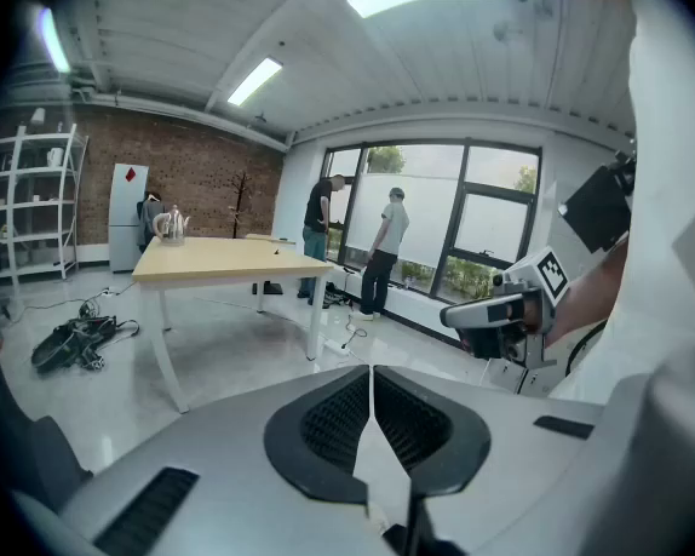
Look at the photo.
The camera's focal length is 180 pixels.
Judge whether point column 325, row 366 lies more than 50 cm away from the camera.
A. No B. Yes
B.

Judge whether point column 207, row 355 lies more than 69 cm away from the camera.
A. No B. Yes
B.

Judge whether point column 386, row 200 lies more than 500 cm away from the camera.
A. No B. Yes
A.

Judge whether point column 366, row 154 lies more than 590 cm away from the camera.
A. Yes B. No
B.

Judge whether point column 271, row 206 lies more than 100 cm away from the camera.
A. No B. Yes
B.

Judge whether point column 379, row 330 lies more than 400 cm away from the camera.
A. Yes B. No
B.

